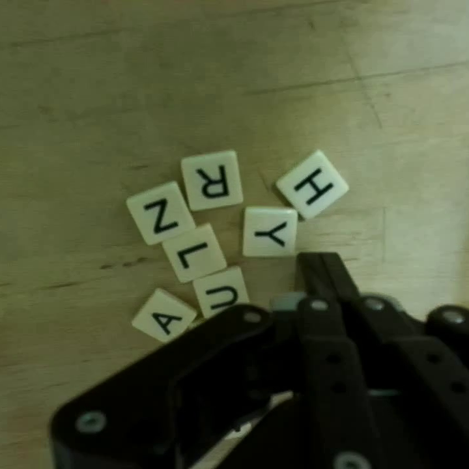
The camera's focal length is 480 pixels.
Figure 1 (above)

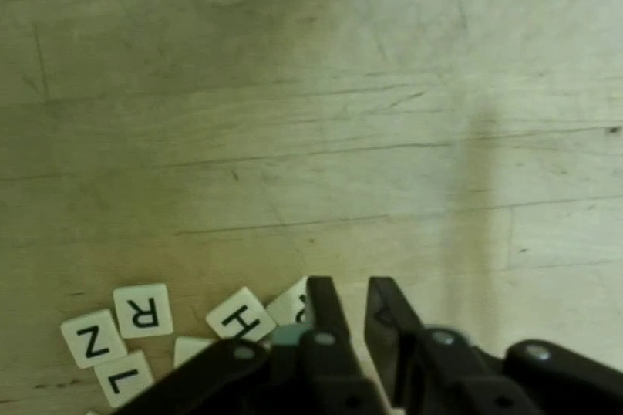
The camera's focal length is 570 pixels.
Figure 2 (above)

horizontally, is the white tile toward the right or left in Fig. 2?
left
